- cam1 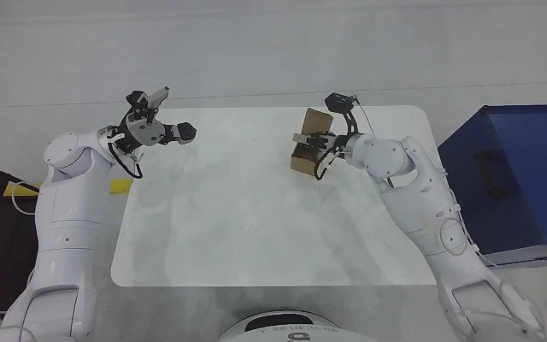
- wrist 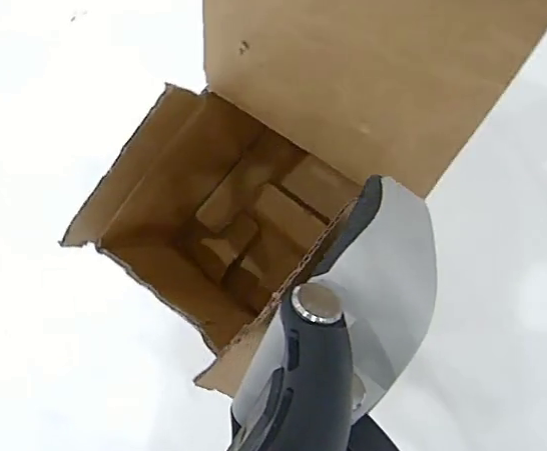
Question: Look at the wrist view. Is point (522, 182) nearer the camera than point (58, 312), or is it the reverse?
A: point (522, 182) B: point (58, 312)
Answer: A

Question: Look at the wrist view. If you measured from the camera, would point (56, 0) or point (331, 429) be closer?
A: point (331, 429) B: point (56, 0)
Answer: A

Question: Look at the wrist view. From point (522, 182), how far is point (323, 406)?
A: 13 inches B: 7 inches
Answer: B

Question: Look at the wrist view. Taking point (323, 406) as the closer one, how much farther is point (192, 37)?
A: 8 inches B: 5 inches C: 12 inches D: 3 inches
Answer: A

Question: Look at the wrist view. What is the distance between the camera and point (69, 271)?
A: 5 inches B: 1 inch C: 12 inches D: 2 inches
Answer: C

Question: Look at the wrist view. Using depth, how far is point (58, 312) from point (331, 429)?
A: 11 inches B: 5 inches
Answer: A

